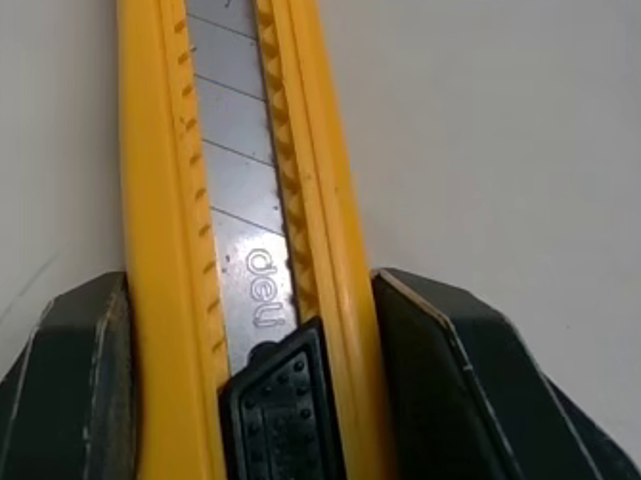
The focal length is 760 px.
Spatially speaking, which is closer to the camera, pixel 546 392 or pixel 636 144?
pixel 546 392

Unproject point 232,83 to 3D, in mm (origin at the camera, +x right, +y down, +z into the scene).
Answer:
(-12, -21, 102)

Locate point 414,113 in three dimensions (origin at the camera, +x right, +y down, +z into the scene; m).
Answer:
(0.013, -0.018, 0.113)

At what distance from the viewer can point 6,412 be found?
0.209ft

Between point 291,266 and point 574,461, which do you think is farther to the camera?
point 291,266

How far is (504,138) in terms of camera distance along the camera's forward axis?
4.49 inches

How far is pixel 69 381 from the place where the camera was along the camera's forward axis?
0.216 feet

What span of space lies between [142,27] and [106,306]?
4.5 centimetres

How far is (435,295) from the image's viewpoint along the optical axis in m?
0.084

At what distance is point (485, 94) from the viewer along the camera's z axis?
0.381ft

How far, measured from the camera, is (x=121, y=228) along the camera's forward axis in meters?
0.098

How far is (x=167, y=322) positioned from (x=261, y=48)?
0.134 feet

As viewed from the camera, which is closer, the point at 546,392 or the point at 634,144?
the point at 546,392

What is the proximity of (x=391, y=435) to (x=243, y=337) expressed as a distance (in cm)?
2.0

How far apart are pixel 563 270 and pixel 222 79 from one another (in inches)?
2.12

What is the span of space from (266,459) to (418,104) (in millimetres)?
58

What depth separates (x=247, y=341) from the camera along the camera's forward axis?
88 mm

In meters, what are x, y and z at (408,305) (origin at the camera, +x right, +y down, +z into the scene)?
(0.009, 0.007, 0.083)

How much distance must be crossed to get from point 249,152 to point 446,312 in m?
0.036

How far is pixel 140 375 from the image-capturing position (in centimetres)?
8.5

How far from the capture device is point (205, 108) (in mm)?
100
